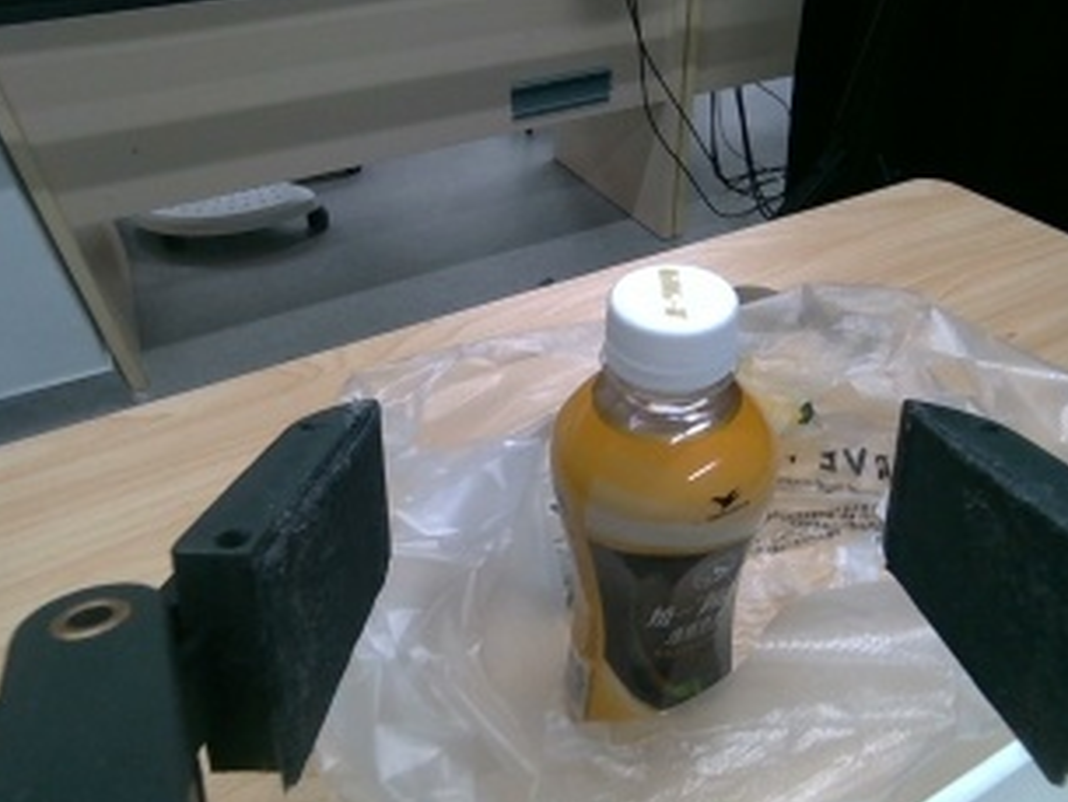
Query: Across, is the white cap bigger than 2 in? Return a boolean.
Result: False
Query: What distance separates the bottle from the camera?
Result: 6.9 in
Query: Estimate the true distance between the bottle at pixel [663, 432] and the white cap at pixel [674, 302].
Result: 1.2 in
